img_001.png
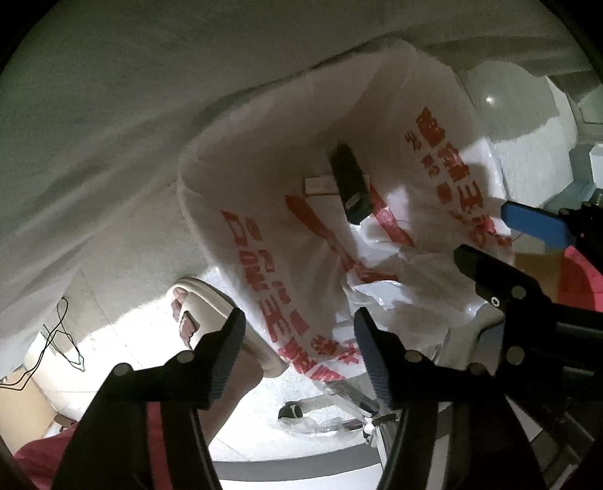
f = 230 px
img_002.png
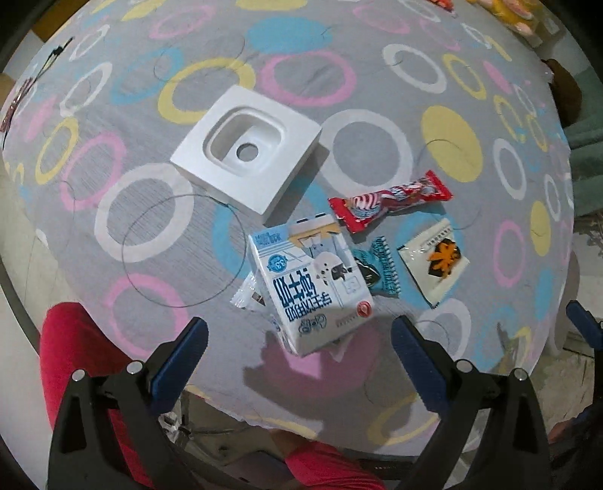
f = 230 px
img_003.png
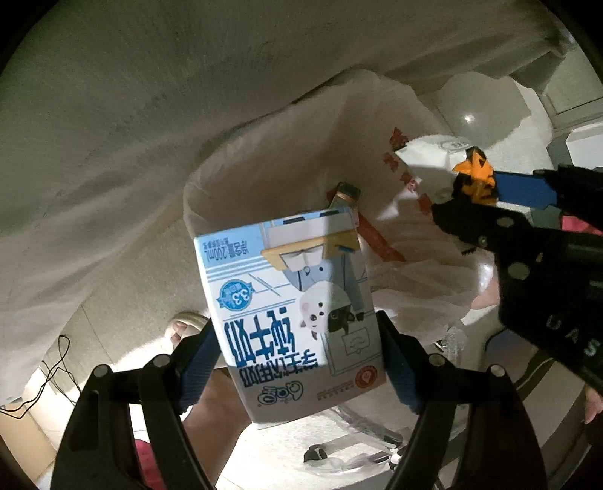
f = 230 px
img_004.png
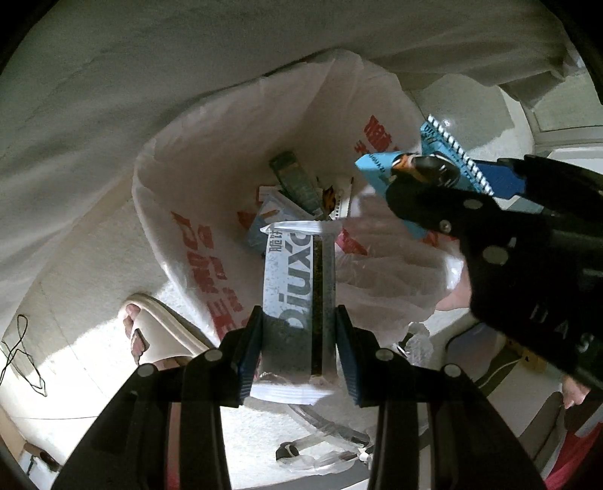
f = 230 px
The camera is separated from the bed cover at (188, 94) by 3.7 inches.
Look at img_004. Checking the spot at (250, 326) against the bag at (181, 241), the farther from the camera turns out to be the bag at (181, 241).
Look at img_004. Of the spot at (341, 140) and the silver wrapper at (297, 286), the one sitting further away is the spot at (341, 140).
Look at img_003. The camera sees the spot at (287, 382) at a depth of 3.0 inches.
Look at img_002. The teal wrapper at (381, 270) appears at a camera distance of 7.9 inches.
